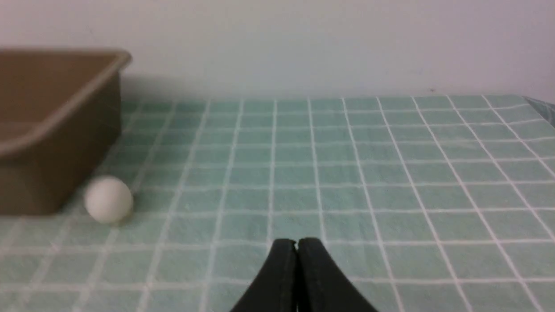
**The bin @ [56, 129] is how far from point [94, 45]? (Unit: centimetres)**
26.6

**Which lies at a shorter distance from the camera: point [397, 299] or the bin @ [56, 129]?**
point [397, 299]

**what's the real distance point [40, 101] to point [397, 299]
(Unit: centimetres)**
49.5

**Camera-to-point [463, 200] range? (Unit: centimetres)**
38.5

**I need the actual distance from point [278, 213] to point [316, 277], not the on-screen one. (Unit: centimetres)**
29.7

